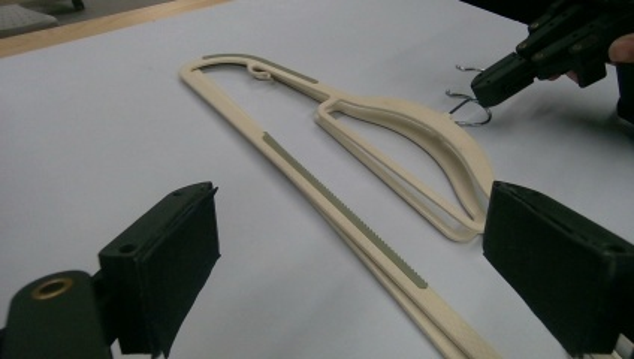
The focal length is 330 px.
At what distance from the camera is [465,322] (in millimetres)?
169

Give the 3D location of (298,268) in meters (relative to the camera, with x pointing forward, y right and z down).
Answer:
(0.184, -0.011, 0.050)

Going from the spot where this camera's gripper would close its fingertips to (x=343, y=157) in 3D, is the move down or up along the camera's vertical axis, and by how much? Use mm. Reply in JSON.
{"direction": "up", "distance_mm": 24}

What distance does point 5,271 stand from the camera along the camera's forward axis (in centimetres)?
17.2

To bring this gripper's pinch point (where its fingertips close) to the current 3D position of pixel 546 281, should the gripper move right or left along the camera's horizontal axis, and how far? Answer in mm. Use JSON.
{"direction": "right", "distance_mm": 43}

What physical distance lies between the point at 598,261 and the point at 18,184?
0.953 ft

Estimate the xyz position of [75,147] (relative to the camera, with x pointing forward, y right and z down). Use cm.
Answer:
(23.6, -17.7, -2.4)

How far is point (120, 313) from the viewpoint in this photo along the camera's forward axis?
2.51 inches

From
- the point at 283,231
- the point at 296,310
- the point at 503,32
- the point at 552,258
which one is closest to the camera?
the point at 552,258

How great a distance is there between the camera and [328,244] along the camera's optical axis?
19.6 cm

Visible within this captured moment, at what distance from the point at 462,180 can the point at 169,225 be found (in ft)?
0.695

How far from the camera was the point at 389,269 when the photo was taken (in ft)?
0.606

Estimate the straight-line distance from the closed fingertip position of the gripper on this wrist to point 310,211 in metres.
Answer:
0.100

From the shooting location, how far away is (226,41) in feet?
1.173

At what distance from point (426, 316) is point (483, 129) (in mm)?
184

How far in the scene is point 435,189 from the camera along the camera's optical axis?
0.233 m

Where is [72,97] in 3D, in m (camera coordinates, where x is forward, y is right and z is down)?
(0.274, -0.209, -0.070)

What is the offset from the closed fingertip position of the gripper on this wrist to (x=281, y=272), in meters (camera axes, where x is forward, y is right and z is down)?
(0.068, -0.029, 0.045)

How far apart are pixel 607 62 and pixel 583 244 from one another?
242 millimetres

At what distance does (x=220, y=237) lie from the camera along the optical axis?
0.639 feet

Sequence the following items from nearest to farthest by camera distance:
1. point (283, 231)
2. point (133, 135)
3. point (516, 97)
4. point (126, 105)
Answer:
1. point (283, 231)
2. point (133, 135)
3. point (126, 105)
4. point (516, 97)

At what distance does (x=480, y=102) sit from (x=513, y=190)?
0.216 metres

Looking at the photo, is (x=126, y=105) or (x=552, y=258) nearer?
(x=552, y=258)

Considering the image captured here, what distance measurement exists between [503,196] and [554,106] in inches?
11.80

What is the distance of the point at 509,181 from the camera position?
24.2 centimetres

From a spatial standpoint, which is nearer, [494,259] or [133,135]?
[494,259]
